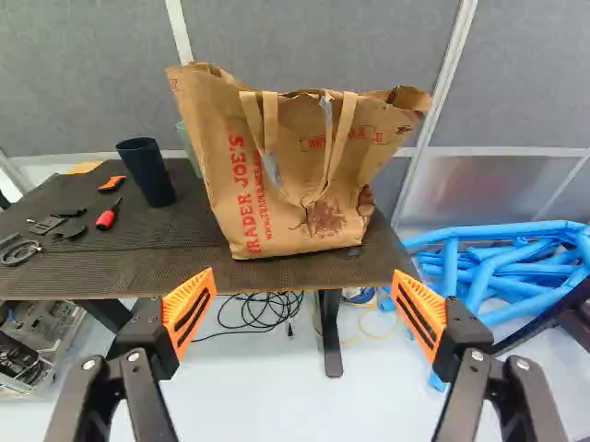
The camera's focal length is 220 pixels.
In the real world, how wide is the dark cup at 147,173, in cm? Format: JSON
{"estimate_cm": 8.3}

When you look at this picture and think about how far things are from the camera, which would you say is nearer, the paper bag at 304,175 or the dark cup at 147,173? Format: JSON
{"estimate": "paper bag"}

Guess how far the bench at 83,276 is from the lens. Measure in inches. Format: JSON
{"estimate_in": 16.9}

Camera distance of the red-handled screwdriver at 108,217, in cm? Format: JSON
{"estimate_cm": 54.4}

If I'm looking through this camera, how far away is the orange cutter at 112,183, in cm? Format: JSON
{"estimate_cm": 68.0}

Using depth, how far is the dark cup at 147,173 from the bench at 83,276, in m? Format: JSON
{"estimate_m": 0.265}

